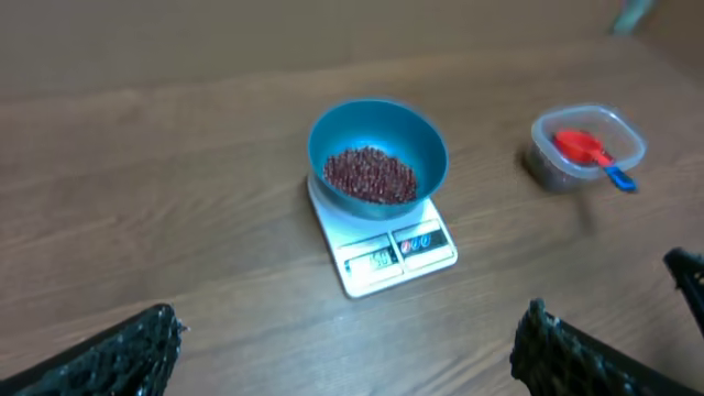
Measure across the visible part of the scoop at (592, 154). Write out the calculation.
Real size ~ 11.7 cm
Opposite edges: (556, 133), (628, 176)
Size in pixels = sqrt((628 - 556)**2 + (176 - 133)**2) = 84 px
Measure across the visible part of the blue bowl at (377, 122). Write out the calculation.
Real size ~ 16.4 cm
Opposite edges: (328, 110), (420, 201)
Size in pixels = sqrt((420 - 328)**2 + (201 - 110)**2) = 129 px
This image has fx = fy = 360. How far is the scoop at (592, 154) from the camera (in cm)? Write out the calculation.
Depth = focal length * real size / size in pixels = 360 * 11.7 / 84 = 50.1 cm
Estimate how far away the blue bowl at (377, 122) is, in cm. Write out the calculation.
Depth = focal length * real size / size in pixels = 360 * 16.4 / 129 = 45.8 cm
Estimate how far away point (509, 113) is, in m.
0.651
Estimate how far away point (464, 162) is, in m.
0.567
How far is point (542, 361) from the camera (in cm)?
8.6
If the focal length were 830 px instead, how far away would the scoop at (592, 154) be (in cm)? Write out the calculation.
Depth = focal length * real size / size in pixels = 830 * 11.7 / 84 = 115.6 cm
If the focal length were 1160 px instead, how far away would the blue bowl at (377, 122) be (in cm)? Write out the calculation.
Depth = focal length * real size / size in pixels = 1160 * 16.4 / 129 = 147.5 cm
